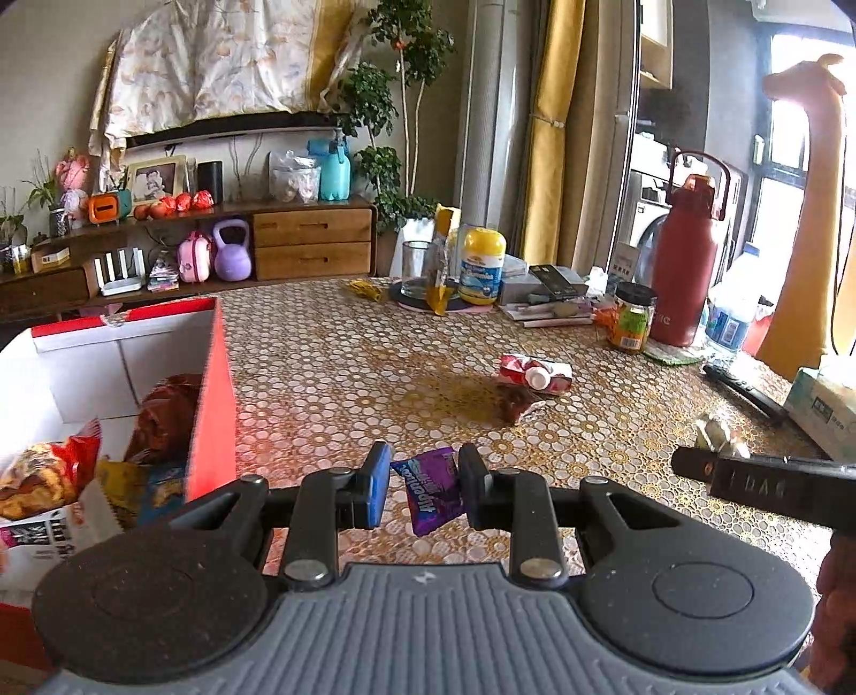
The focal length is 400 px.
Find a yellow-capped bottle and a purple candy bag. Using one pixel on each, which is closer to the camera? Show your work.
Yellow-capped bottle: pixel (482, 256), depth ≈ 54.7 cm
Purple candy bag: pixel (429, 473), depth ≈ 13.5 cm
Depths: 13.5 < 54.7
Answer: purple candy bag
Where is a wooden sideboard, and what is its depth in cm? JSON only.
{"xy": [298, 240], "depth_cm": 150.8}
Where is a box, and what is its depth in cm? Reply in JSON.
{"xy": [84, 363], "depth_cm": 25.8}
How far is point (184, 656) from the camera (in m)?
0.035
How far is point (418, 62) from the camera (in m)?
1.358
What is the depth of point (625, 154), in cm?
127.6
